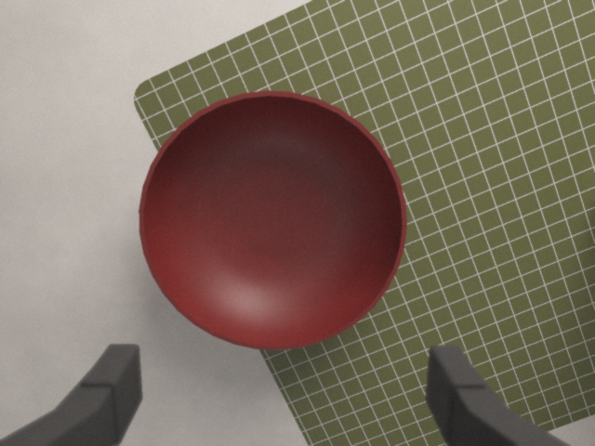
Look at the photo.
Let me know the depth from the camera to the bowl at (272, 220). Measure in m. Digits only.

0.345

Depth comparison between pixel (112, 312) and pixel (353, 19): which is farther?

pixel (112, 312)

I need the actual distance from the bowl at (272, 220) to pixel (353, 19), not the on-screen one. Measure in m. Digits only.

0.142

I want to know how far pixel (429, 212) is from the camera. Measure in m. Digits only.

0.347

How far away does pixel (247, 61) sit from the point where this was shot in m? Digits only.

0.323

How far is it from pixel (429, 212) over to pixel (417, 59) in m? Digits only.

0.104

